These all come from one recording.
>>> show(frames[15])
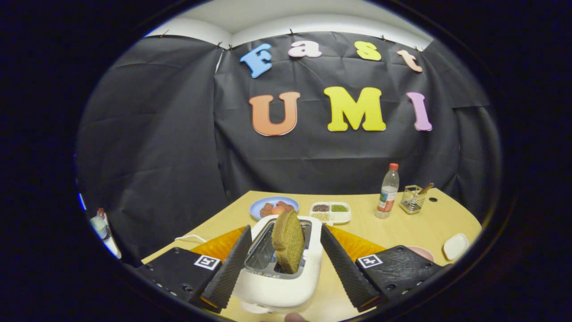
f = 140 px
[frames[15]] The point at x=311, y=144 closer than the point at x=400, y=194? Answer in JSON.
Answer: {"answer": false}
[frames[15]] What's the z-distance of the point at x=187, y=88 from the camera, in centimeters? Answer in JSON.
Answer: {"answer_cm": 57.0}
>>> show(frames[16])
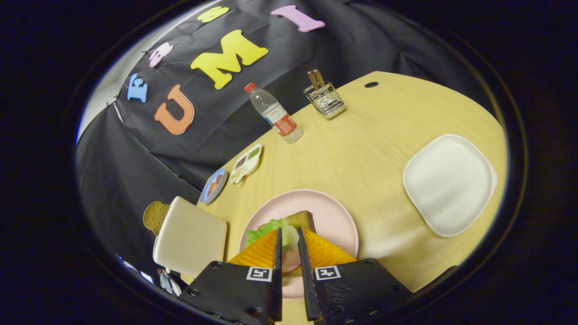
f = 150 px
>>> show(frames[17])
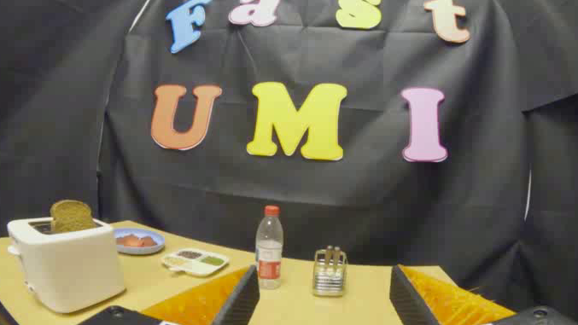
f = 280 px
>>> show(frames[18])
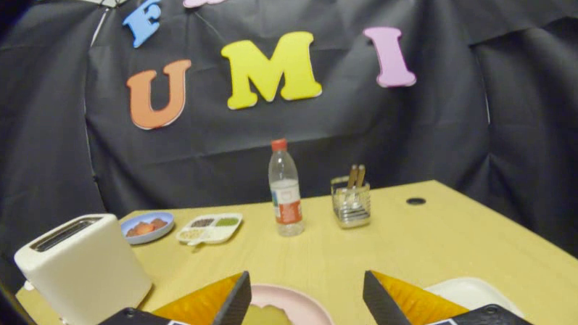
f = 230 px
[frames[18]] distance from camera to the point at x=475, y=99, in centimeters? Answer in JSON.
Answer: {"answer_cm": 71.8}
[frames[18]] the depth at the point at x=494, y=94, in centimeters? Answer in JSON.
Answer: {"answer_cm": 64.2}
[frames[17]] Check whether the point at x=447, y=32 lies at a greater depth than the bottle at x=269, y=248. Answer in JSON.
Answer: {"answer": true}
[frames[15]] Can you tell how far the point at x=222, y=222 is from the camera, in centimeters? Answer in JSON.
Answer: {"answer_cm": 50.1}
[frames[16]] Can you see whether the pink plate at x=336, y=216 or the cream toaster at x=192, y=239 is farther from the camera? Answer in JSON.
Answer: {"answer": "cream toaster"}
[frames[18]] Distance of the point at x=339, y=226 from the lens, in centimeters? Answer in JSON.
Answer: {"answer_cm": 50.3}
